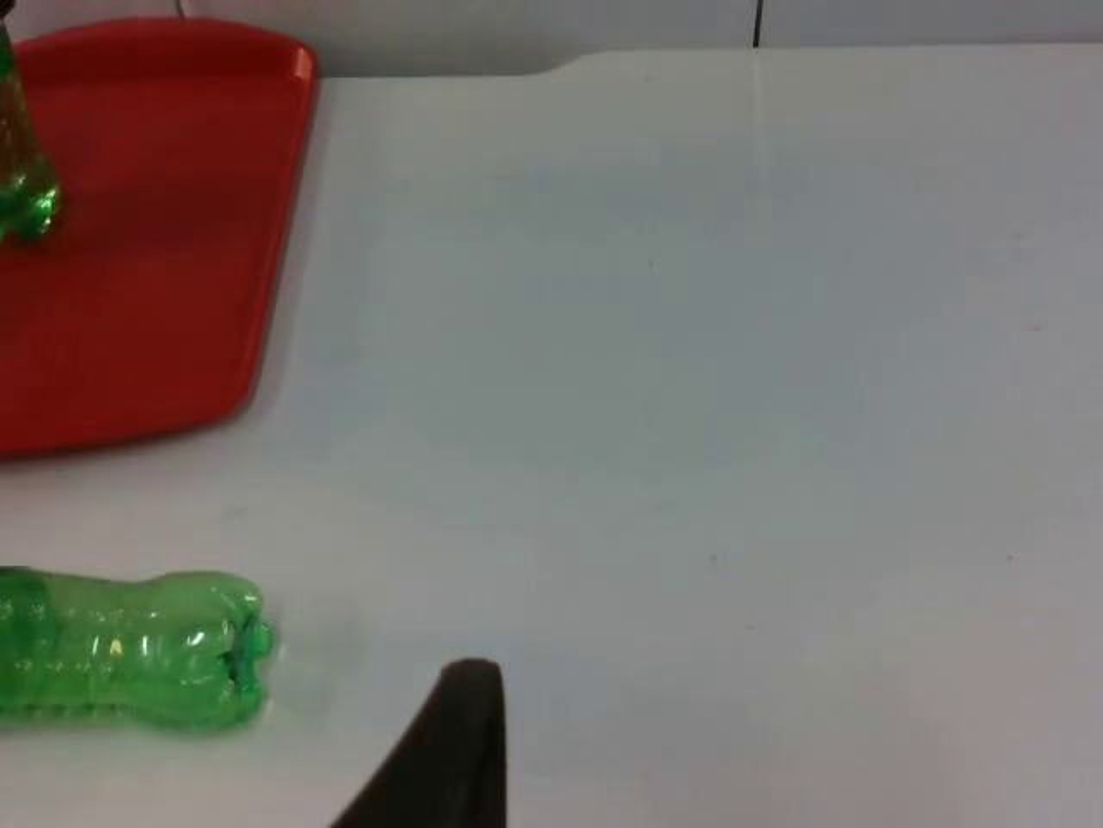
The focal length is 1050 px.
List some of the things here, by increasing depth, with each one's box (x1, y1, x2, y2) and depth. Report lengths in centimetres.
1. green plastic bottle: [0, 568, 274, 730], 39.5 cm
2. red tray: [0, 19, 317, 455], 67.6 cm

